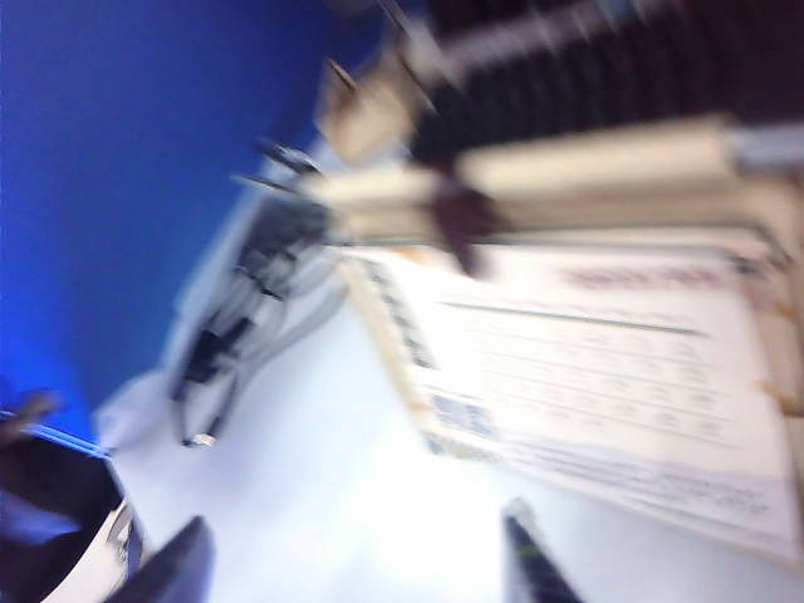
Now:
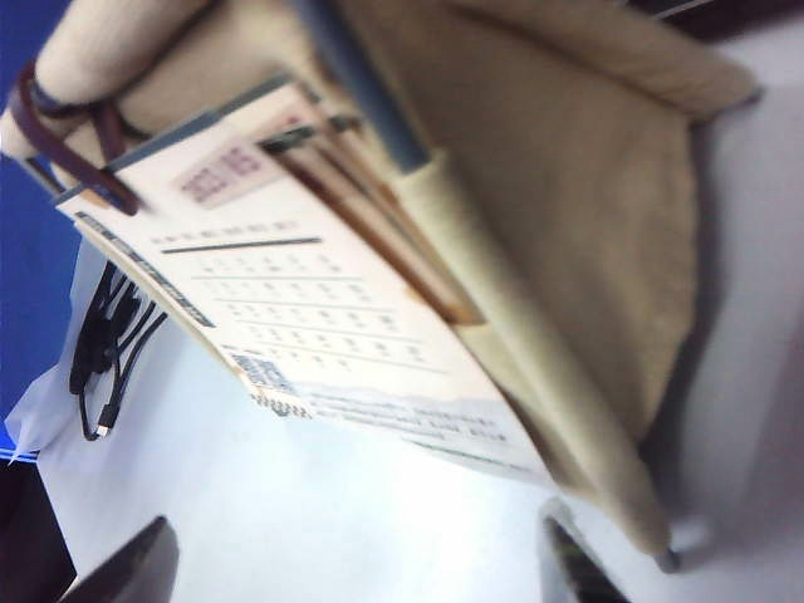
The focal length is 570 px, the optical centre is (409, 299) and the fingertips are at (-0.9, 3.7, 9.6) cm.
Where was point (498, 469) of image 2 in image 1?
[737, 533]
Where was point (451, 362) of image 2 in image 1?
[753, 442]
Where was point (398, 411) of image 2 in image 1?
[637, 471]
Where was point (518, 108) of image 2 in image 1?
out of view
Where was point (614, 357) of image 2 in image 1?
out of view
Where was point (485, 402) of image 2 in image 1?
[766, 478]
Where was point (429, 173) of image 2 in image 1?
out of view
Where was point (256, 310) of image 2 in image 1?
[521, 366]
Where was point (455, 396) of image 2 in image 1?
[731, 468]
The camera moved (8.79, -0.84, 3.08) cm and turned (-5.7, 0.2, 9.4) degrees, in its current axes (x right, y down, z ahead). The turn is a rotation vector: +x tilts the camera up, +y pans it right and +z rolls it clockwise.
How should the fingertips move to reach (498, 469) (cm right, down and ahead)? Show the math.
Same point in image 1: (737, 533)
Lens distortion: small
Without the rotation = (737, 533) rotated by (5.7, -0.2, -9.4) degrees = (753, 415)
Disparity in x = 753 − 498 = 255 px
Pixels from centre = 753 − 409 = 344 px
Depth = (focal length × move right − pixels from centre × move ahead) / disparity = (570 × 8.79 − 344 × 3.08) / 255 = (5010.3 − 1059.52) / 255 = 3950.78 / 255 = 15.5 cm
Right of the camera = (x − centre x) × depth / focal length = (498 − 409) × 15.5 / 570 = 2.4 cm
Down from the camera = (y − centre y) × depth / focal length = (469 − 299) × 15.5 / 570 = 4.6 cm
From the fingertips = (right, down, depth) − fingertips = (2.4, 4.6, 15.5) − (-0.9, 3.7, 9.6) = (3.3, 0.9, 5.9) cm
Between the fingers? no
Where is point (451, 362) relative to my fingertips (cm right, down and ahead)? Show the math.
Same point in image 1: (753, 442)
Lens distortion: small
Without the rotation = (753, 442) rotated by (5.7, -0.2, -9.4) degrees = (759, 327)
Disparity in x = 759 − 451 = 308 px
Pixels from centre = 759 − 409 = 350 px
Depth = (focal length × move right − pixels from centre × move ahead) / disparity = (570 × 8.79 − 350 × 3.08) / 308 = (5010.3 − 1078) / 308 = 3932.3 / 308 = 12.8 cm
Right of the camera = (x − centre x) × depth / focal length = (451 − 409) × 12.8 / 570 = 0.9 cm
Down from the camera = (y − centre y) × depth / focal length = (362 − 299) × 12.8 / 570 = 1.4 cm
From the fingertips = (right, down, depth) − fingertips = (0.9, 1.4, 12.8) − (-0.9, 3.7, 9.6) = (1.8, -2.3, 3.2) cm
Between the fingers? no
